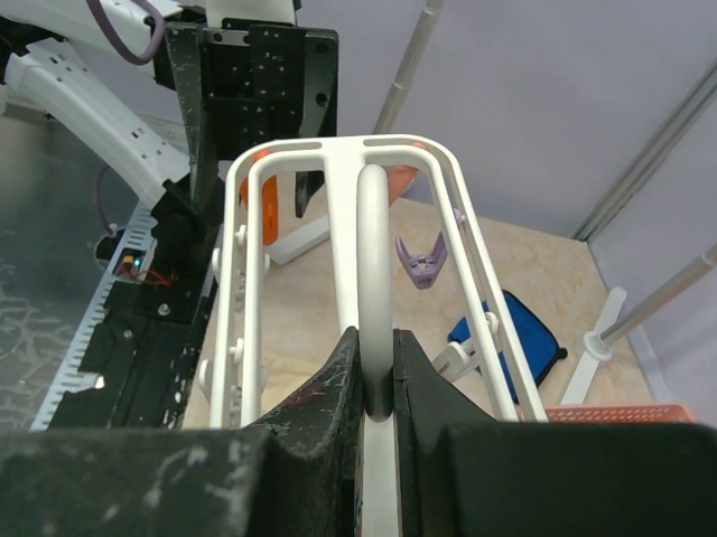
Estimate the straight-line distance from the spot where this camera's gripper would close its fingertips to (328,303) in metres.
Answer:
0.562

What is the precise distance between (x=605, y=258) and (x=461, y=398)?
1.018 m

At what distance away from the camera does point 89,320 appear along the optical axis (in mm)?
589

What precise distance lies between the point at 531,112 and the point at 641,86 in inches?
7.44

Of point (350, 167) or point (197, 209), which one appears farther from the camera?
point (197, 209)

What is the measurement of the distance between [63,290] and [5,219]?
135mm

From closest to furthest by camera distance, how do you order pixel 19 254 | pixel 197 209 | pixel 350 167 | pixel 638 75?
1. pixel 350 167
2. pixel 197 209
3. pixel 19 254
4. pixel 638 75

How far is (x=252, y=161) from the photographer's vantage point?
0.290 meters

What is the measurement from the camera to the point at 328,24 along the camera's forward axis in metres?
0.736

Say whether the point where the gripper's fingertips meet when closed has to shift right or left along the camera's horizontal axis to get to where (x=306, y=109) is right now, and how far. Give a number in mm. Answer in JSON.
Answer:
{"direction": "left", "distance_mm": 43}

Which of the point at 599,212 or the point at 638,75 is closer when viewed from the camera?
the point at 638,75

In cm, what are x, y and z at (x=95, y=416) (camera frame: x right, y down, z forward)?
(-27.0, 15.3, 51.9)

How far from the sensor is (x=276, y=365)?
24.30 inches

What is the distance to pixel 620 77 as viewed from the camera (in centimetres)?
78.1

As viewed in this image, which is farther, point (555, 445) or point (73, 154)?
point (73, 154)

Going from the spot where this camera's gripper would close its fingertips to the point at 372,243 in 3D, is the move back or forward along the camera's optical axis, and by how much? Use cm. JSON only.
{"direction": "back", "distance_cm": 3.3}

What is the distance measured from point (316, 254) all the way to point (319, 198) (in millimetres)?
136

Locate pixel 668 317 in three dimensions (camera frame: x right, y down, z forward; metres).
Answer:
(0.547, 0.086, 0.807)

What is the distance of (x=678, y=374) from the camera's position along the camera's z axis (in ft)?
2.504

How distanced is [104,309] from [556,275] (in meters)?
0.744

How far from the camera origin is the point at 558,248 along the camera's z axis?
0.960m

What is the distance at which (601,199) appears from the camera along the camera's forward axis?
979mm

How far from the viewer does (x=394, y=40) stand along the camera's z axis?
0.751m

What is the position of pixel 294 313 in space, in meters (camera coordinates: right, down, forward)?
(-0.087, 0.063, 0.680)

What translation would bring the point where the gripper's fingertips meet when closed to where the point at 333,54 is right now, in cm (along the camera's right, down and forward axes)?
(-2.5, -16.5, 17.9)

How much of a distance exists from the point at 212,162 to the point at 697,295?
31.08 inches

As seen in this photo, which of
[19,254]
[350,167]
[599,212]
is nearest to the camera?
[350,167]
